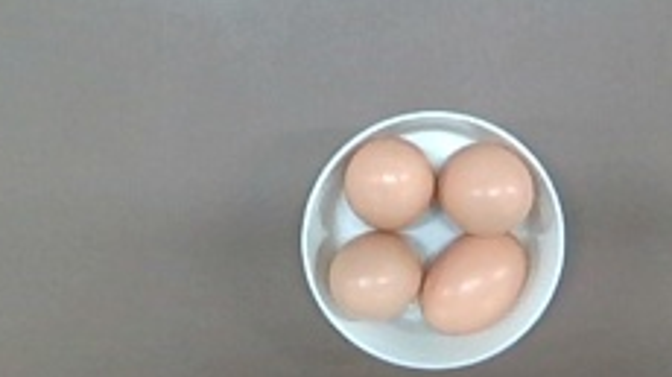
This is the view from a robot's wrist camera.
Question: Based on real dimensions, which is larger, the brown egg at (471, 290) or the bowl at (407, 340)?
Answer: bowl

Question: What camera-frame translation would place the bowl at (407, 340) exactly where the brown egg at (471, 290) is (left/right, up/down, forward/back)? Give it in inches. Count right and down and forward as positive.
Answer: (1.1, -1.0, -1.0)

